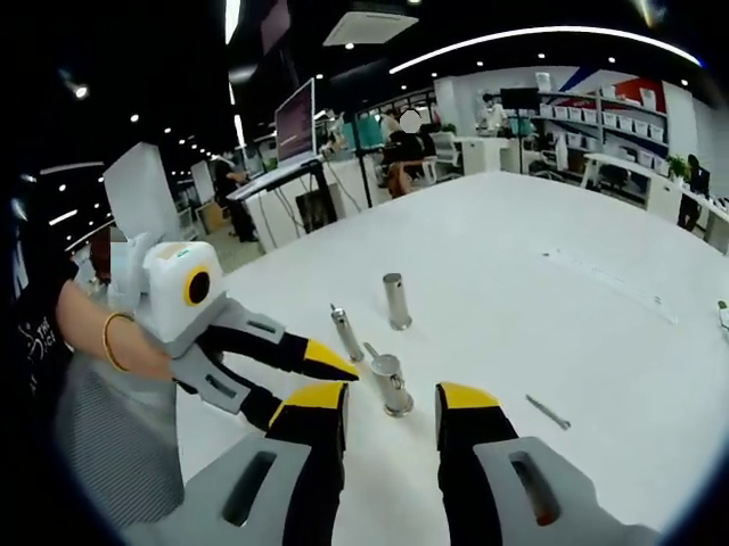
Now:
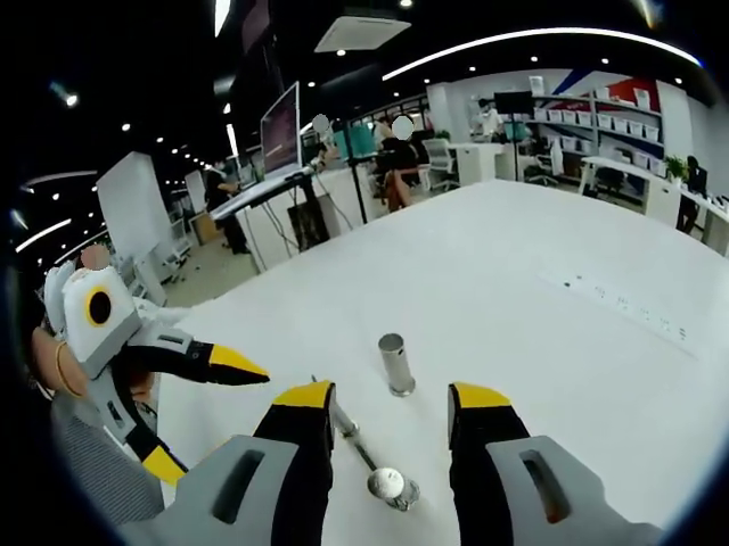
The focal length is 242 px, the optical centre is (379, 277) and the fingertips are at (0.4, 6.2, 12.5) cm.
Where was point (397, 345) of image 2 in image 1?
[397, 279]
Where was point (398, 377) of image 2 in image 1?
[397, 310]
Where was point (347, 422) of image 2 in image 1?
[356, 345]
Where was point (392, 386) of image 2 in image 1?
[392, 320]
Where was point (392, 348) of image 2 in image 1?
[392, 280]
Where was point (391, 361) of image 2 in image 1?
[391, 293]
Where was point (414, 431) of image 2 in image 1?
[409, 356]
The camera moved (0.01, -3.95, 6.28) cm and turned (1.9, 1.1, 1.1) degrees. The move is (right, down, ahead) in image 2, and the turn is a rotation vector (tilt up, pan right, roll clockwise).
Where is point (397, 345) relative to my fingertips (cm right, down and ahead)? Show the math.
In image 1: (397, 279)
Lens distortion: small
Without the rotation = (397, 279) rotated by (-1.9, -1.1, -1.1) degrees = (392, 287)
Disparity in y = 287 - 345 = -58 px
Pixels from centre = 287 - 277 = 10 px
Depth = (focal length · move down - pixels from centre · move ahead) / disparity = (242 · (-3.95) - 10 · 6.28) / (-58) = (-955.9 - 62.8) / (-58) = -1018.7 / (-58) = 17.6 cm
Right of the camera ≈ 1.4 cm
Down from the camera ≈ 5.1 cm
From the fingertips = (right, down, depth) - fingertips = (1.4, 5.1, 17.6) - (0.4, 6.2, 12.5) = (1.0, -1.1, 5.1) cm
If I closed now, would that point be between the fingertips? no
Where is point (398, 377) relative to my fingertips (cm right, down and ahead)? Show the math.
In image 1: (397, 310)
Lens distortion: too large to triangulate
Depth by eye ≈ 18.9 cm
Right of the camera ≈ 1.5 cm
Down from the camera ≈ 8.3 cm
From the fingertips = (right, down, depth) - fingertips = (1.5, 8.3, 18.9) - (0.4, 6.2, 12.5) = (1.1, 2.1, 6.4) cm
If I closed now, would that point be between the fingertips? no
